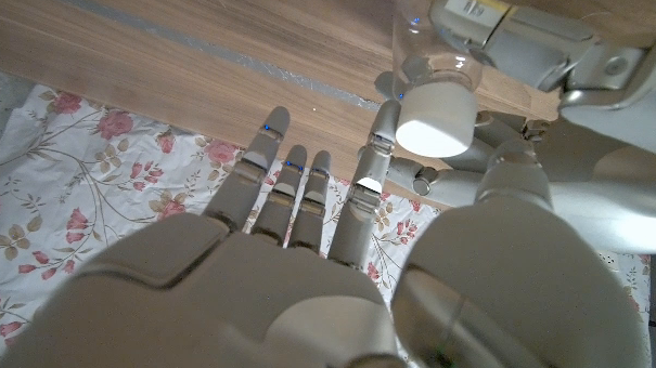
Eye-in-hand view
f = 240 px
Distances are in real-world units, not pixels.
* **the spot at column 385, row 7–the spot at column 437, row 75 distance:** 116 millimeters.
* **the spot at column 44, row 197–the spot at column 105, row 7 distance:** 357 millimeters.
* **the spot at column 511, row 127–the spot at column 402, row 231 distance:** 447 millimeters.
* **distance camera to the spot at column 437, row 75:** 125 millimeters.
